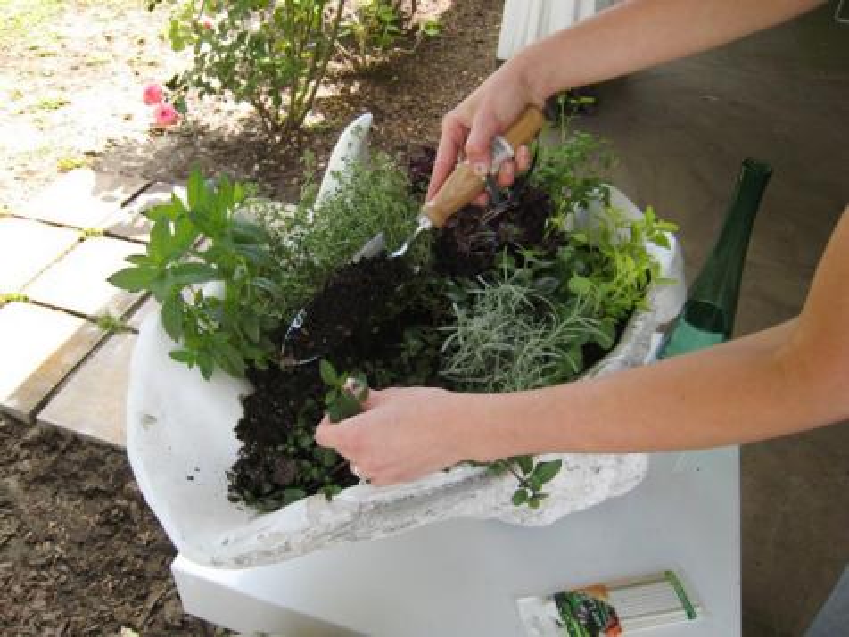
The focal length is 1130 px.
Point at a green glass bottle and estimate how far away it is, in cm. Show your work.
Pixel: (721, 270)
Endpoints: (689, 350), (762, 163)
Apparent span = √((762 − 689)² + (350 − 163)²) = 201 px
Real span ≈ 21.0 cm
Depth = focal length × real span ÷ apparent span = 1130 × 21.0 ÷ 201 = 118.1 cm
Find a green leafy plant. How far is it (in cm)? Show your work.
Pixel: (207, 263)
Endpoints: (191, 173), (239, 375)
Apparent span = √((239 − 191)² + (375 − 173)²) = 208 px
Real span ≈ 18.2 cm
Depth = focal length × real span ÷ apparent span = 1130 × 18.2 ÷ 208 = 98.9 cm
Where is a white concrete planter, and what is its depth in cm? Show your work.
Pixel: (362, 512)
Endpoints: (138, 475), (651, 357)
Apparent span = √((651 − 138)² + (475 − 357)²) = 526 px
Real span ≈ 44.3 cm
Depth = focal length × real span ÷ apparent span = 1130 × 44.3 ÷ 526 = 95.2 cm
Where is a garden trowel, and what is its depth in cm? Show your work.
Pixel: (428, 216)
Endpoints: (282, 352), (541, 111)
Apparent span = √((541 − 282)² + (352 − 111)²) = 354 px
Real span ≈ 32.5 cm
Depth = focal length × real span ÷ apparent span = 1130 × 32.5 ÷ 354 = 103.7 cm
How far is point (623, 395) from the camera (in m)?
0.838
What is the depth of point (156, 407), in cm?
95.0
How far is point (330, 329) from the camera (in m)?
0.999
